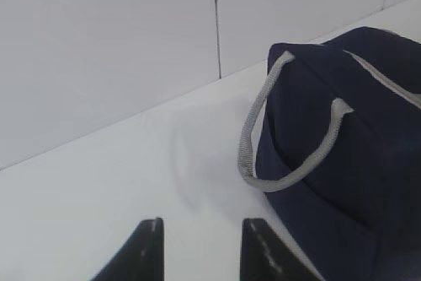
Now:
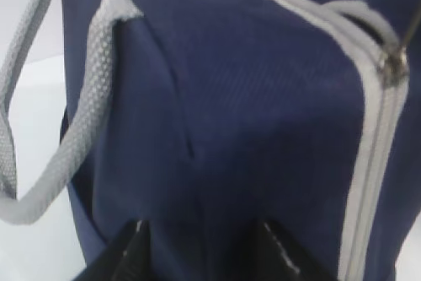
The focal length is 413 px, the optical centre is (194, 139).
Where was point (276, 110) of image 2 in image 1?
out of view
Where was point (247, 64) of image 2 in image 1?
[412, 138]
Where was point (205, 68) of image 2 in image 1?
[396, 140]
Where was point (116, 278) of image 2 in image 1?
on the gripper
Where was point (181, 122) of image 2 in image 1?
[388, 161]
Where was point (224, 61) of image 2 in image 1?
[403, 137]
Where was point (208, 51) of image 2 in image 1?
[395, 133]
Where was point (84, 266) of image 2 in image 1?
[274, 224]
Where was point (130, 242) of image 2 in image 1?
on the gripper
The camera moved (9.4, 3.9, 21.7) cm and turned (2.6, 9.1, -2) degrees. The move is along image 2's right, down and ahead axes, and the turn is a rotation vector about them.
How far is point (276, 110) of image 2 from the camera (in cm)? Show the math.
Same point in image 1: out of view, so can't triangulate
Depth ~ 10.4 cm
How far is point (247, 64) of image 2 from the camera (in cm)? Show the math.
Same point in image 1: (412, 138)
Lens distortion: small
With the camera's turn undone = (412, 138) rotated by (-2.6, -9.1, 2) degrees = (334, 162)
Shift in y = 162 - 64 = 98 px
Pixels from centre = 162 - 139 = 23 px
Depth = (focal length * move down - pixels from centre * move ahead) / shift = (413 * 3.9 - 23 * 21.7) / 98 = (1610.7 - 499.1) / 98 = 1111.6 / 98 = 11.3 cm
